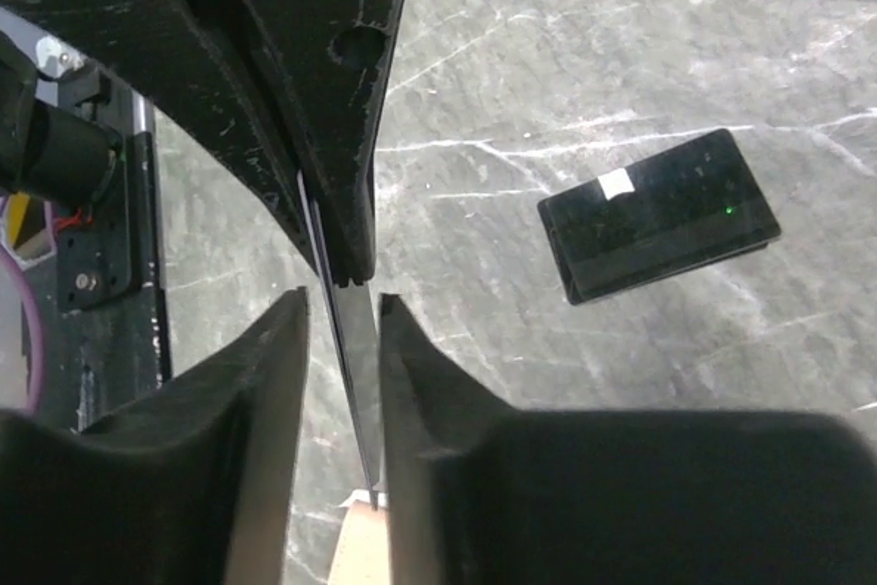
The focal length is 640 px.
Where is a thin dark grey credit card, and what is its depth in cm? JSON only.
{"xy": [672, 214], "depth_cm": 28.5}
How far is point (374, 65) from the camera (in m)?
0.091
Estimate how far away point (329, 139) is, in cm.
10.6
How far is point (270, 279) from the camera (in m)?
0.379
